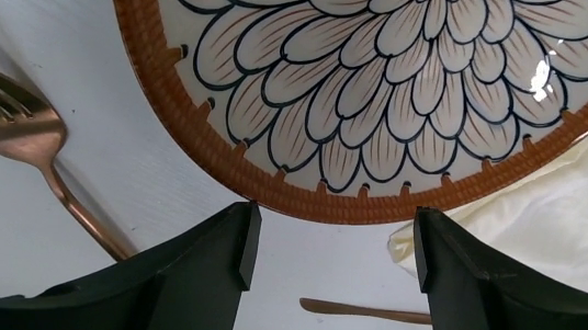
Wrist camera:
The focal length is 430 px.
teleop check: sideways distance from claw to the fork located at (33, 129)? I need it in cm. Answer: That's 10.7 centimetres to the left.
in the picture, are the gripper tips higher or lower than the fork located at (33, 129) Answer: In the picture, the gripper tips appear lower than the fork located at (33, 129).
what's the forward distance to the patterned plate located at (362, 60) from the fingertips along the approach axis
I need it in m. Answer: Approx. 0.055 metres.
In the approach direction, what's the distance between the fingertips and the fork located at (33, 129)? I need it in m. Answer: 0.023 metres.
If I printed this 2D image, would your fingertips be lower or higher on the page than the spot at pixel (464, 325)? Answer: The fingertips are higher in the 2D image.
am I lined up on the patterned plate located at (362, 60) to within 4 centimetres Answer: Yes
